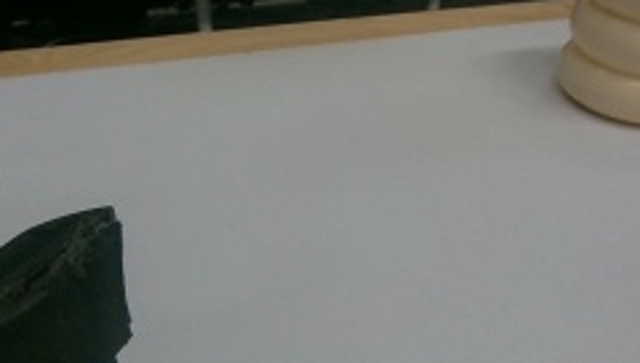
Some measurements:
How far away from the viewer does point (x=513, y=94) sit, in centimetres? 40.0 centimetres
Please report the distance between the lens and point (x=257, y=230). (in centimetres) 27.8 centimetres
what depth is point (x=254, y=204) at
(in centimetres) 29.4 centimetres
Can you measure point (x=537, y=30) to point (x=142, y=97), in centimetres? 33.6 centimetres
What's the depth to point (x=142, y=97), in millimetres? 383 millimetres
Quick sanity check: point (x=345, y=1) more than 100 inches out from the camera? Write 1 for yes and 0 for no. 0
